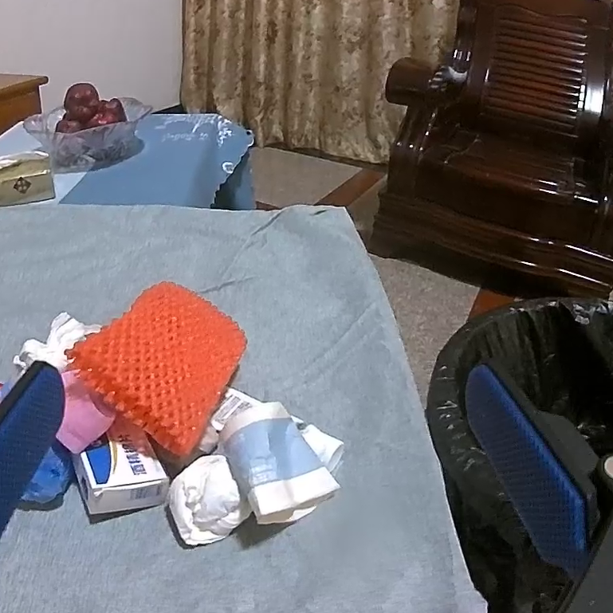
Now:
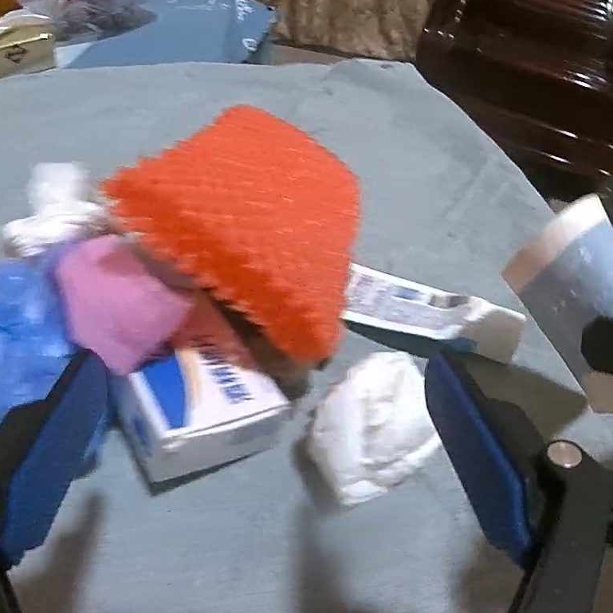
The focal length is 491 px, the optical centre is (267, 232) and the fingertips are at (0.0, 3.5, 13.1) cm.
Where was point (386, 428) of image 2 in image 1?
[198, 503]
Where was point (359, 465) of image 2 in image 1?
[192, 522]
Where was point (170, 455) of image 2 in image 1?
[96, 499]
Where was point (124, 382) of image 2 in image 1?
[78, 457]
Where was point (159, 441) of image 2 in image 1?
[91, 490]
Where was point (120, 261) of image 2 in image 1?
[76, 390]
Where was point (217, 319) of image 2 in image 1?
[132, 427]
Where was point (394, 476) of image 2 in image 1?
[219, 529]
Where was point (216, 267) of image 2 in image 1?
[124, 401]
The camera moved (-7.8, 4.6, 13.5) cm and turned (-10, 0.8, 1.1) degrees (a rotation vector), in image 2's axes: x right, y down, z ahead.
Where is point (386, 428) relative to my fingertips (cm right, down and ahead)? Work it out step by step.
In image 1: (198, 503)
Lens distortion: too large to triangulate
Estimated depth ~ 16.6 cm
Right of the camera ~ 4.3 cm
Down from the camera ~ 7.2 cm
Offset = (right, down, depth) - fingertips = (4.3, 7.2, 16.6) - (0.0, 3.5, 13.1) = (4.3, 3.7, 3.5) cm
Is that point where the fingertips would close? no
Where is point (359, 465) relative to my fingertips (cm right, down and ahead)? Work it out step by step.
In image 1: (192, 522)
Lens distortion: too large to triangulate
Estimated depth ~ 16.8 cm
Right of the camera ~ 3.4 cm
Down from the camera ~ 8.8 cm
Offset = (right, down, depth) - fingertips = (3.4, 8.8, 16.8) - (0.0, 3.5, 13.1) = (3.4, 5.3, 3.7) cm
Is that point where the fingertips would close? no
